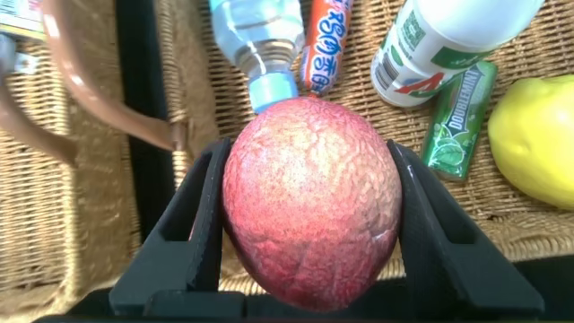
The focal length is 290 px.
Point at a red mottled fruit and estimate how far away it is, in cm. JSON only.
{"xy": [308, 202], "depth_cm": 8.8}
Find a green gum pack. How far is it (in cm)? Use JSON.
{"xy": [457, 121], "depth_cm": 19.2}
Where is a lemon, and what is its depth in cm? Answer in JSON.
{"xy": [538, 139], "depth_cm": 15.8}
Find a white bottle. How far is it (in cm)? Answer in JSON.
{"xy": [430, 45], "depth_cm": 13.5}
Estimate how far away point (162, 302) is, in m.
0.066
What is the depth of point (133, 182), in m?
0.237
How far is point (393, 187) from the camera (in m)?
0.101
